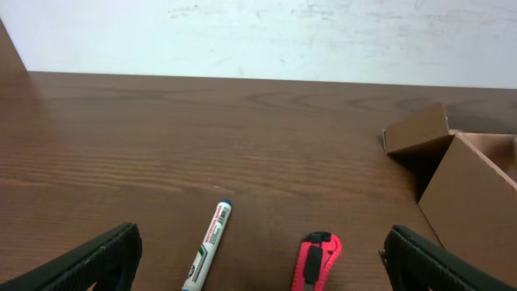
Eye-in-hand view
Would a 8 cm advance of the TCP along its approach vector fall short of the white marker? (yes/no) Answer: Yes
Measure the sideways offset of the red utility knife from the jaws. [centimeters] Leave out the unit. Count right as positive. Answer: +5.6
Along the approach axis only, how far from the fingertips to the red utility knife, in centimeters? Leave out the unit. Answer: 10.6
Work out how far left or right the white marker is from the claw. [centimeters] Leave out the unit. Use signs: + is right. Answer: -3.7
